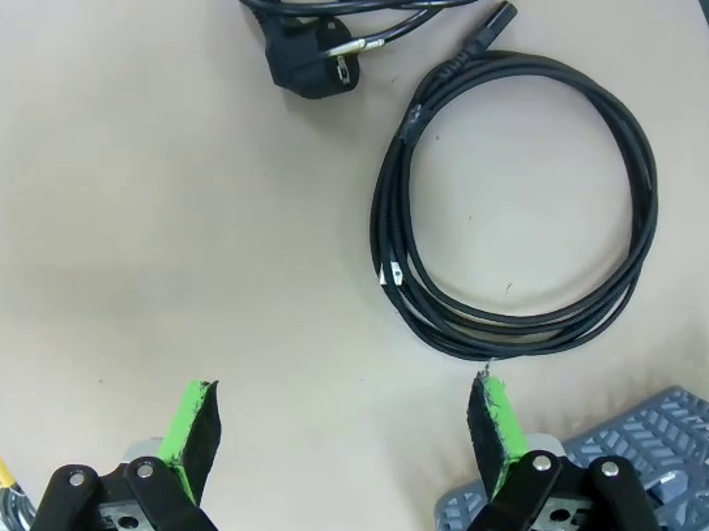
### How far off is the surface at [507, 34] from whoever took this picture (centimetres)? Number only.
22.6

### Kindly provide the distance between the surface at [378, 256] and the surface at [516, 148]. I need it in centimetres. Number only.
9.5

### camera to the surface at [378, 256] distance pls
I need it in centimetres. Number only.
24.4

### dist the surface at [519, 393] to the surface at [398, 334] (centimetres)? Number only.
8.6

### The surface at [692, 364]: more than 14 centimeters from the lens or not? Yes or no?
yes

